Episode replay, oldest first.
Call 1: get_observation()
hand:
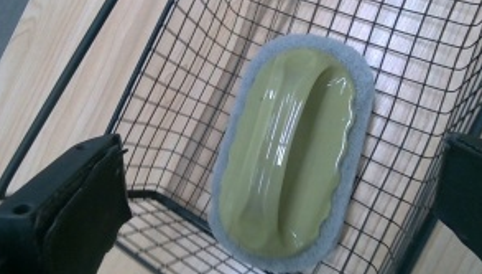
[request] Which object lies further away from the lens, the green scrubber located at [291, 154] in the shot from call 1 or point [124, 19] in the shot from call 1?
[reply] Point [124, 19] in the shot from call 1
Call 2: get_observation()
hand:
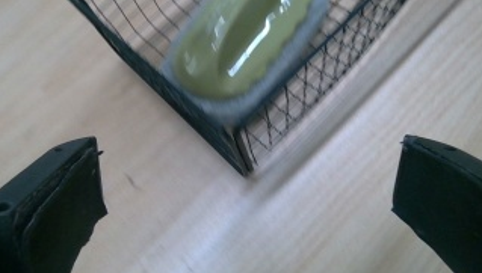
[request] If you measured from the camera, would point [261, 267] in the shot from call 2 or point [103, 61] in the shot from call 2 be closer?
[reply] Point [261, 267] in the shot from call 2
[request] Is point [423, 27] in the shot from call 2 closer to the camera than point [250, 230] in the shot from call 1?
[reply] No
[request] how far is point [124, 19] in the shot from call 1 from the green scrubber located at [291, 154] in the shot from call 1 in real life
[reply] 192 millimetres
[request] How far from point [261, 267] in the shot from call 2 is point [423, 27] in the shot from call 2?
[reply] 191 millimetres
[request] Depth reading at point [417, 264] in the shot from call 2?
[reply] 184 millimetres
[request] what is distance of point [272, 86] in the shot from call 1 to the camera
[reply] 191 millimetres
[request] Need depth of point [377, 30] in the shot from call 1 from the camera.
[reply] 218 millimetres
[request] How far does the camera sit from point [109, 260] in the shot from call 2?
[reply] 204 millimetres
